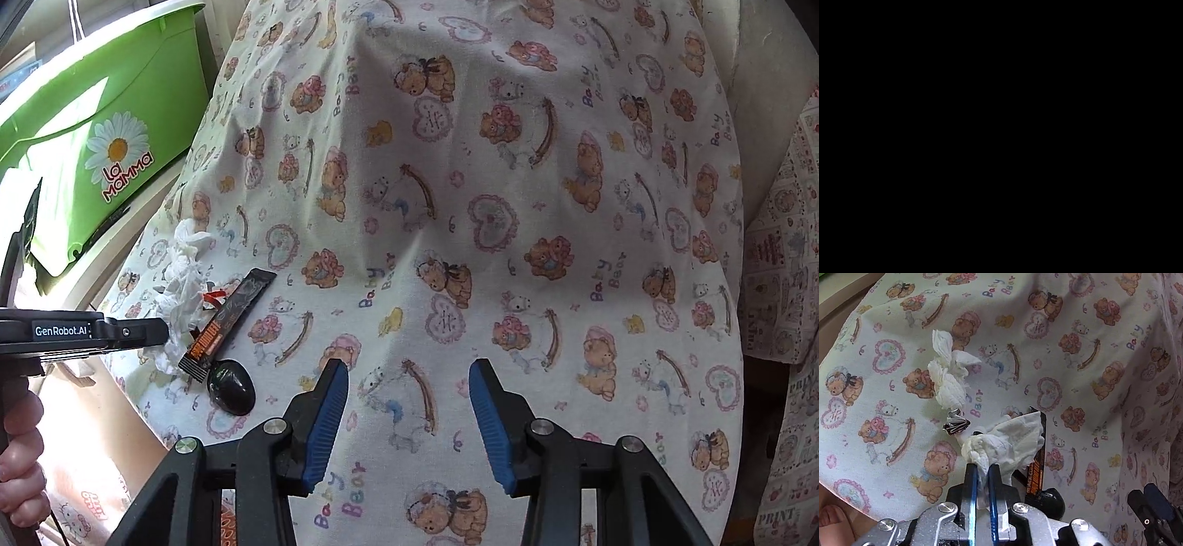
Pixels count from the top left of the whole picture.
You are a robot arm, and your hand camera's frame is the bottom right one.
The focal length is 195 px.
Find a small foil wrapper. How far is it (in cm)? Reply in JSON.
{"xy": [956, 425], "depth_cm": 15.0}
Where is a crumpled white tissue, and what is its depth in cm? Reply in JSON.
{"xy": [1010, 439], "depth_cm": 13.5}
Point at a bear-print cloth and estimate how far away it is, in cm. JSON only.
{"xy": [1076, 313], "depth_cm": 16.1}
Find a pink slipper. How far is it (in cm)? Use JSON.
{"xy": [832, 525], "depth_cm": 34.3}
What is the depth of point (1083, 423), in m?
0.21
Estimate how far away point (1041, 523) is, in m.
0.07
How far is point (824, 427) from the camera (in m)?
0.12
